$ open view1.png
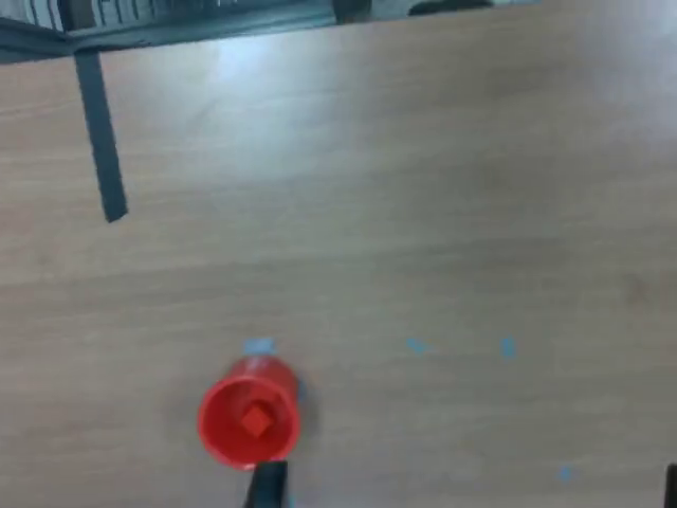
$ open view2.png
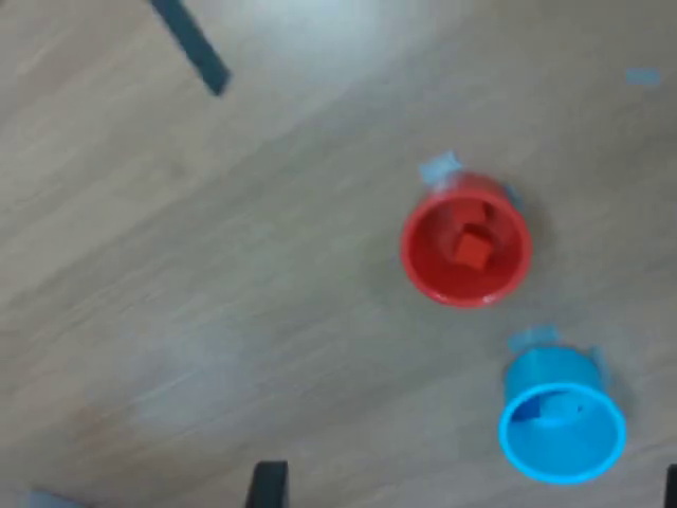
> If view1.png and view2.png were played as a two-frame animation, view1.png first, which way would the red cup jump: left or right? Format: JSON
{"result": "right"}
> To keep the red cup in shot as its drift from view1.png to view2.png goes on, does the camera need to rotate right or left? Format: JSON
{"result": "right"}
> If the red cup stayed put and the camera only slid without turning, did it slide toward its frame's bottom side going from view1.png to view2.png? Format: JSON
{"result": "yes"}
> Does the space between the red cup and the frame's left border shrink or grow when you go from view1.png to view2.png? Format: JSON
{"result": "grow"}
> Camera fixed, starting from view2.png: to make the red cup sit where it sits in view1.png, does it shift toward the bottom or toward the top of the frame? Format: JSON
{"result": "toward the bottom"}
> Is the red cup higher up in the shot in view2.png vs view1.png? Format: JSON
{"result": "yes"}
